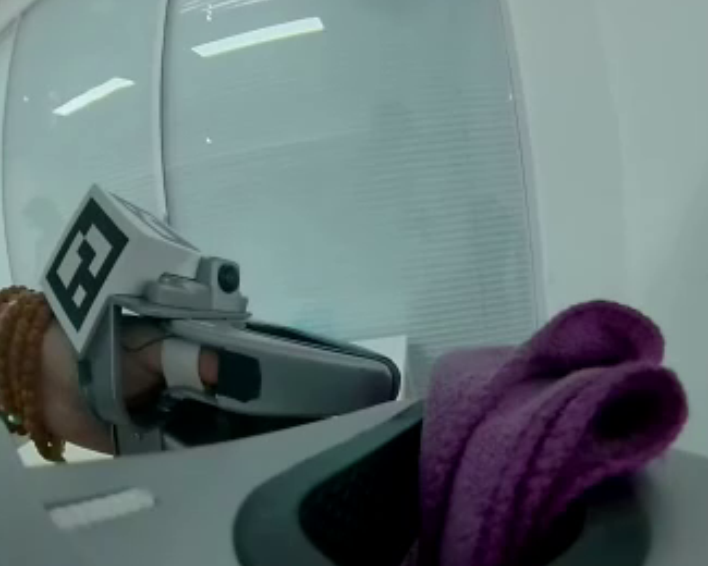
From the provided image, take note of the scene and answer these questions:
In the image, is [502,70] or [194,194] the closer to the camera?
[502,70]

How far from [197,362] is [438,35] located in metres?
1.055

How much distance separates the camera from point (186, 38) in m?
1.000

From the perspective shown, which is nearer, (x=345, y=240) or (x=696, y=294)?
(x=696, y=294)

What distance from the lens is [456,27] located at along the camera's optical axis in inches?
30.81

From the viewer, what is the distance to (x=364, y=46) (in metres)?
0.865

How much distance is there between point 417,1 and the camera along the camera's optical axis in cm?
79.6

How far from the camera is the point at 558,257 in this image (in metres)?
0.818

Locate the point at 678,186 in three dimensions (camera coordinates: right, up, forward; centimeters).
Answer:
(75.6, 21.7, 50.4)

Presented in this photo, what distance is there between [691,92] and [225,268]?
89.3 centimetres

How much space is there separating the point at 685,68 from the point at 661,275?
1.802 feet

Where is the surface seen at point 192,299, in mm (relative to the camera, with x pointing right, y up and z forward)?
(-83, -9, 172)

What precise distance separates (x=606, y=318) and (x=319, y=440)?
78mm

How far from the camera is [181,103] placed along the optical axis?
1.042 meters

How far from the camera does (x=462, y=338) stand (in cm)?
94.8

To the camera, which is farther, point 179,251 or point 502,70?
point 502,70

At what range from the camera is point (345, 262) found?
1.000 metres
